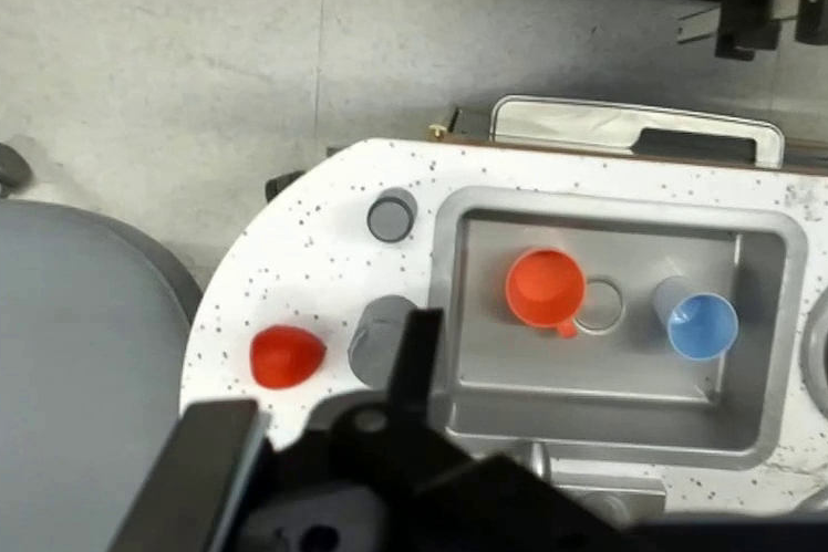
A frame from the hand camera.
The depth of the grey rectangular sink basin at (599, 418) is 59.4 centimeters.
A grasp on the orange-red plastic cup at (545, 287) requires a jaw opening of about 5.8 centimeters.
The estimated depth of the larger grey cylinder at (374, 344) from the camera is 49.0 centimeters.
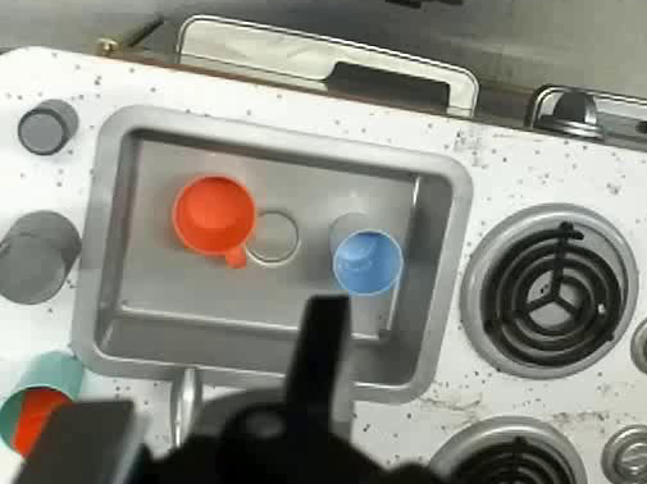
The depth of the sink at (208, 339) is 67.7 centimeters.
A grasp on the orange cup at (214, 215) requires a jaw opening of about 5.6 centimeters.
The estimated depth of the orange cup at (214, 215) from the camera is 64.3 centimeters.
